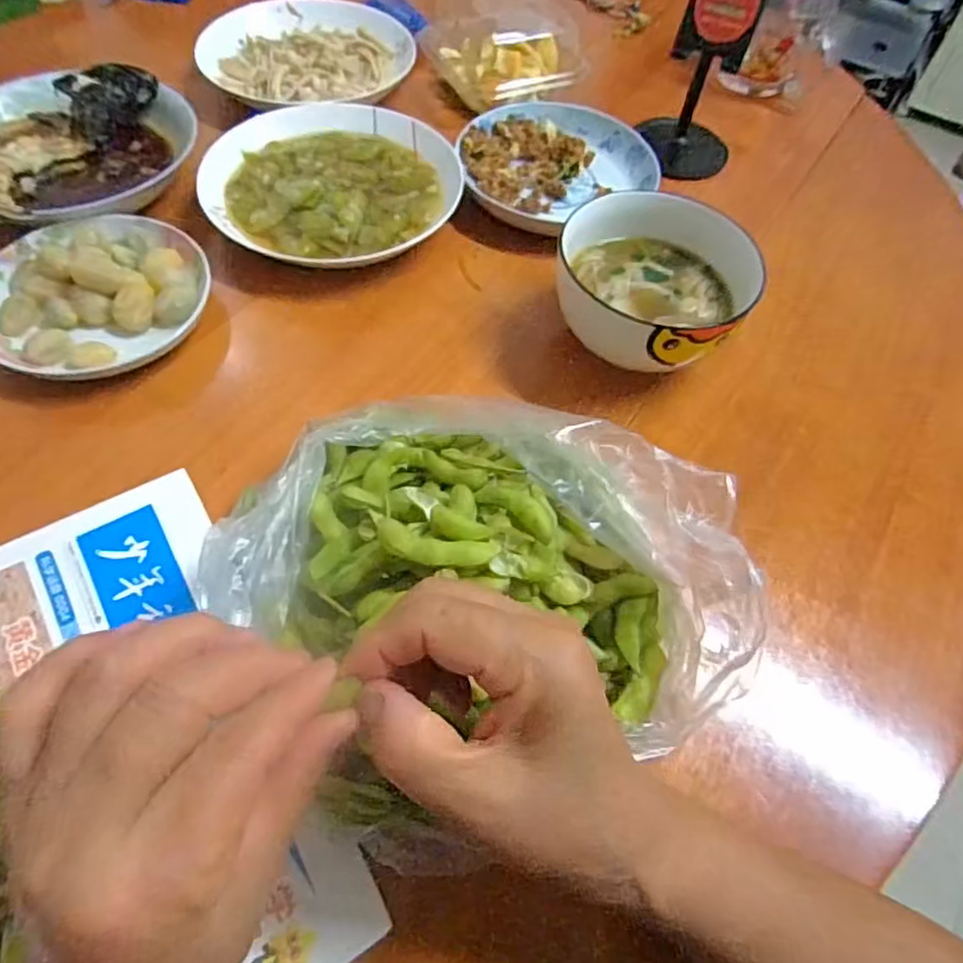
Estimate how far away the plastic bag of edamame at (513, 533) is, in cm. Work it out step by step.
Edges: (326, 792), (733, 525)
Real size ≈ 25.0 cm
Apparent size = sqrt((733 - 326)^2 + (792 - 525)^2) = 487 px
Focal length ≈ 640 px
Depth = focal length * real size / apparent size = 640 * 25.0 / 487 = 32.9 cm
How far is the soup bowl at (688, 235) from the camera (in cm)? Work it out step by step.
Edges: (556, 281), (766, 281)
Real size ≈ 15.2 cm
Apparent size = 766 - 556 = 210 px
Depth = focal length * real size / apparent size = 640 * 15.2 / 210 = 46.3 cm
